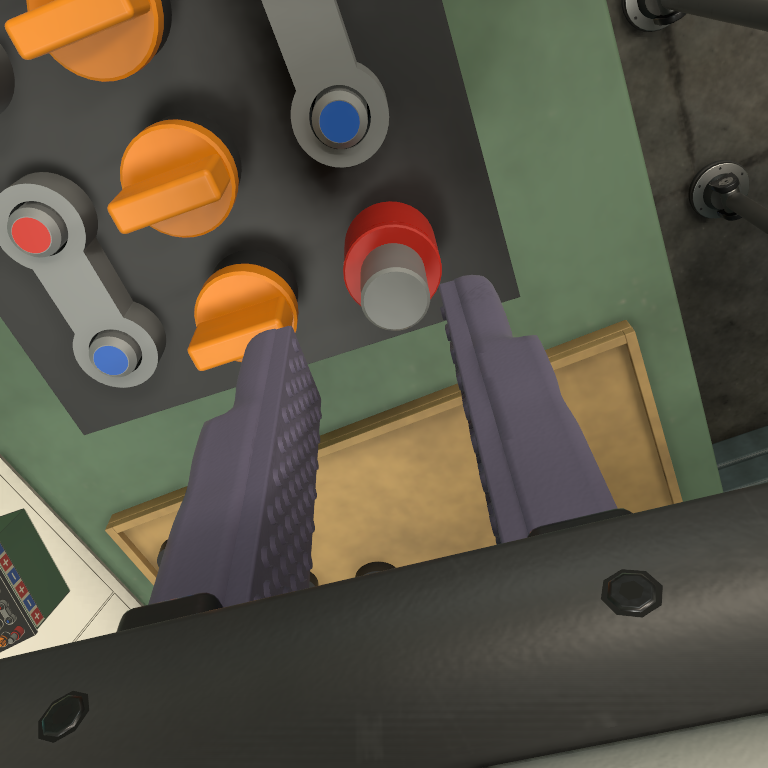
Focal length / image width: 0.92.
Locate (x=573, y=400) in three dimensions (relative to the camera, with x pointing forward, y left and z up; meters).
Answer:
(0.439, -0.116, -0.010)

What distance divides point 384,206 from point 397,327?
0.131 ft

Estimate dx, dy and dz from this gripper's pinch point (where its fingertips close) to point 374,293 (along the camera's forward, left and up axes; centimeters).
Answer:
(2.6, 0.1, 1.4)

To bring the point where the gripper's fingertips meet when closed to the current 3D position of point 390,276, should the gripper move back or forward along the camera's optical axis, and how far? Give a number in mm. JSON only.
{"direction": "forward", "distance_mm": 24}

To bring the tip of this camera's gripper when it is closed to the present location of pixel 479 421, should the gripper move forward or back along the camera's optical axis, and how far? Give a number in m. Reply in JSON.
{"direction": "back", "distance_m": 0.049}

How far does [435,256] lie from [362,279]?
2.3 cm

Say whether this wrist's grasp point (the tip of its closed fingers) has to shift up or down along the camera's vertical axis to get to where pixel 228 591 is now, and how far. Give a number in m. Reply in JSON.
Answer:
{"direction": "down", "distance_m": 0.035}

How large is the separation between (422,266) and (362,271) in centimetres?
1.6

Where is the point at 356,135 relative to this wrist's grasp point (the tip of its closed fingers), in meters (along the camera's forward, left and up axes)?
(0.028, 0.005, 0.054)

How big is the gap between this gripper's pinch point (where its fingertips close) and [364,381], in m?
0.287

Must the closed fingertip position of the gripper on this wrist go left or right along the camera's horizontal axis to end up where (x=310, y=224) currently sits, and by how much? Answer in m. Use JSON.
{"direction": "left", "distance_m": 0.020}

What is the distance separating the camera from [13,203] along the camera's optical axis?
0.191 m

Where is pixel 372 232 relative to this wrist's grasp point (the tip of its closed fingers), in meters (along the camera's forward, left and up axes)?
(0.037, 0.002, 0.031)

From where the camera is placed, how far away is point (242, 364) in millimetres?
140

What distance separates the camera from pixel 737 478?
1403 mm

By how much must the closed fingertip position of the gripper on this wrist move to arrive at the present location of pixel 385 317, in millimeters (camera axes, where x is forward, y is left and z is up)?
(30, -2, 8)

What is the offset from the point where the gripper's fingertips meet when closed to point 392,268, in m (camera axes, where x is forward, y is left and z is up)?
(0.023, -0.004, 0.020)

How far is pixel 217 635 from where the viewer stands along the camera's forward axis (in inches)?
2.61

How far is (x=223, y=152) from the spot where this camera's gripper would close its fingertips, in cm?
6.8

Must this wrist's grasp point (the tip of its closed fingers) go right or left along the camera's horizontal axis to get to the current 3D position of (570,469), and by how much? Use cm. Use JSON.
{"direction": "right", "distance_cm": 2.5}
